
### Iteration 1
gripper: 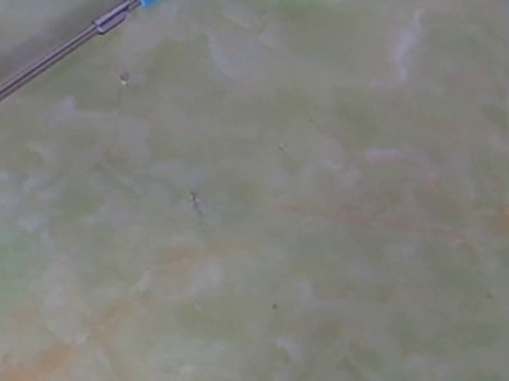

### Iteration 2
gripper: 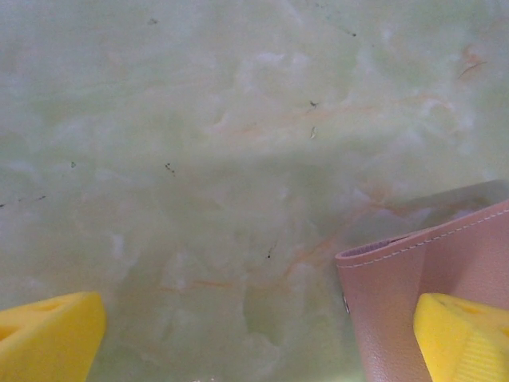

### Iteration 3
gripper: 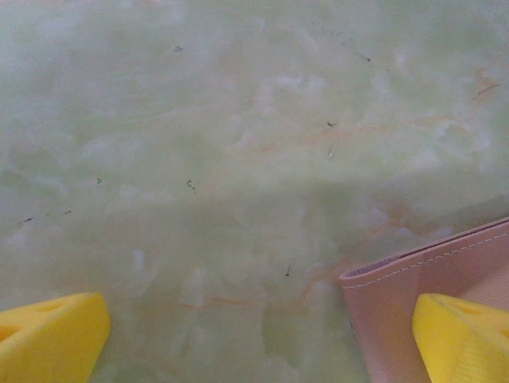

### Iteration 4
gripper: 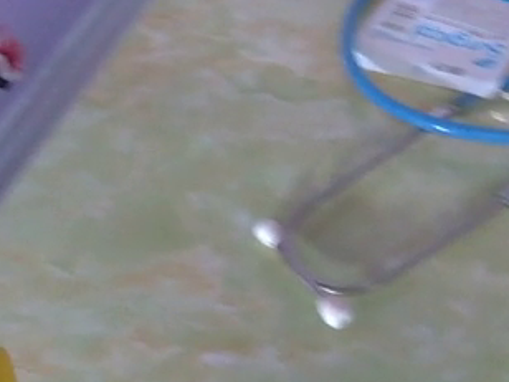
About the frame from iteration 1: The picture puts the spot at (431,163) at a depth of 29.8 cm.
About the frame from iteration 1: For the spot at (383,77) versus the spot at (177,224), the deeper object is the spot at (383,77).
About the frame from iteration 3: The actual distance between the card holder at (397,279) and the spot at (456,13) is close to 10.8 cm.
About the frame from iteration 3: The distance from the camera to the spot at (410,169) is 11.2 cm.
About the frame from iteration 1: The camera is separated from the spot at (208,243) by 26.3 cm.
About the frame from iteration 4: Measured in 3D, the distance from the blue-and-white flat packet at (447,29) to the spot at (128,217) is 21.3 cm.
